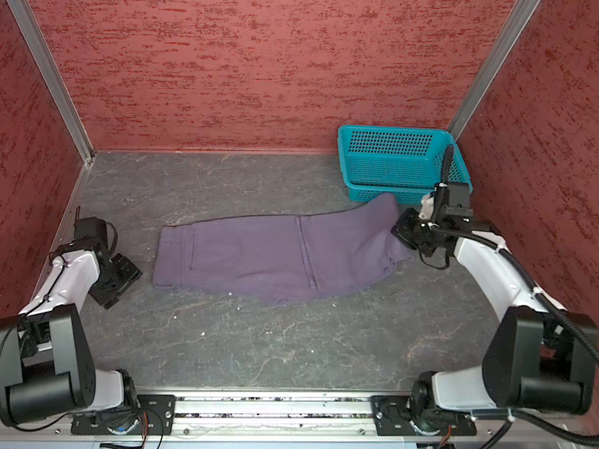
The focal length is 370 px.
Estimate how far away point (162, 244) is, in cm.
98.4
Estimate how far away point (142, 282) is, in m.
0.961
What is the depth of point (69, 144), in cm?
117.7
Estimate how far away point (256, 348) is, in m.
0.845
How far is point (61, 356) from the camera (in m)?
0.437
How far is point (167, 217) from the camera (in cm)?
107.3
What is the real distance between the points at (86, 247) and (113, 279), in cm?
15.0
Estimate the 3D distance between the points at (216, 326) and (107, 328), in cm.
25.6
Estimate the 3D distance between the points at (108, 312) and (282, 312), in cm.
42.4
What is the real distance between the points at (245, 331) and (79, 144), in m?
0.808
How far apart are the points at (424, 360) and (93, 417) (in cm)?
69.9
